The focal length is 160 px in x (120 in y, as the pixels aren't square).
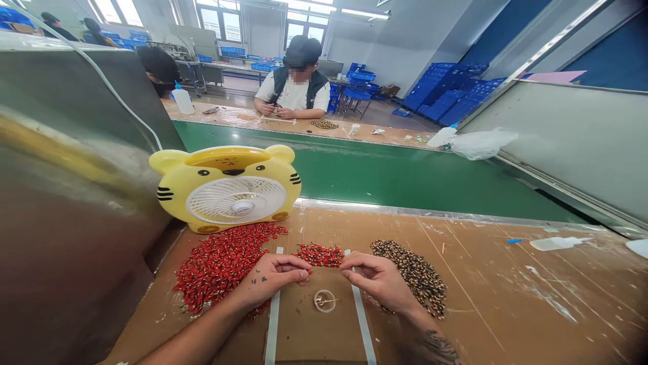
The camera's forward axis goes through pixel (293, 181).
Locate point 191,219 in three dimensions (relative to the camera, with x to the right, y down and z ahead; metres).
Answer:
(-0.206, 0.102, 0.321)

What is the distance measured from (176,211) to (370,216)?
502 millimetres

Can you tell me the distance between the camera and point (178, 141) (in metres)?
0.309

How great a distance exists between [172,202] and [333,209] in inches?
16.01

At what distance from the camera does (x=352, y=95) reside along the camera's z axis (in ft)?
9.807

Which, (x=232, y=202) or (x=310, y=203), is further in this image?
(x=310, y=203)

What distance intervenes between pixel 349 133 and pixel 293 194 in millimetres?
879

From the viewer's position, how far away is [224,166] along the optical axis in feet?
0.759

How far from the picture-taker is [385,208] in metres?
0.528

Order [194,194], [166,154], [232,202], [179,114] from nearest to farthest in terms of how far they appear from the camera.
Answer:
[166,154] < [194,194] < [232,202] < [179,114]

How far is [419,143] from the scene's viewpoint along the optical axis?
1.062 meters

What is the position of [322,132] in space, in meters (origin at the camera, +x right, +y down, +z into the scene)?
(0.182, -0.409, 1.000)

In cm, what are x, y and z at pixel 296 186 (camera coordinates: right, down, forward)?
(0.7, 1.4, 32.7)

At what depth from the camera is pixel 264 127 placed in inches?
37.22

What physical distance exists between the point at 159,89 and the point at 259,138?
1.226 meters

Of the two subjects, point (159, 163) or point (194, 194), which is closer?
point (159, 163)

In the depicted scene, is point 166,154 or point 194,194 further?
point 194,194

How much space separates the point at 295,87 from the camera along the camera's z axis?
1122 mm

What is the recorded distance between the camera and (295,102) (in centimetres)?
118.7

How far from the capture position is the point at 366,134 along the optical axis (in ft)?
3.406

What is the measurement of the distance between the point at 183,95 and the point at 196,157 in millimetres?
982

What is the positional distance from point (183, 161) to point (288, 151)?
0.154m

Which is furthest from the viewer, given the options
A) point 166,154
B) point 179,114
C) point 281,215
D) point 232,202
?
point 179,114
